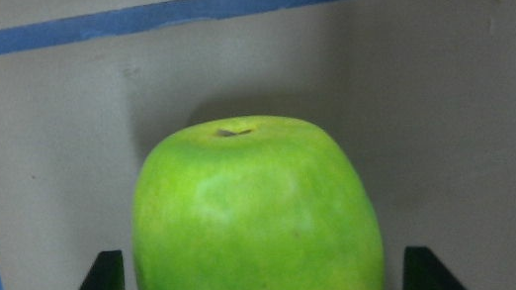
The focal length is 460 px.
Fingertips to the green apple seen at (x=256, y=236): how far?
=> 1.3 inches
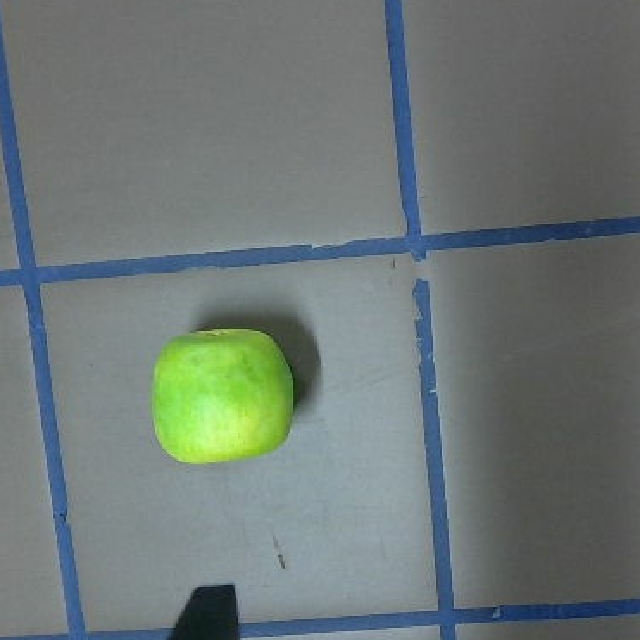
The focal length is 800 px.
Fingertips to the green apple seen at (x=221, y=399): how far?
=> 11.2 inches
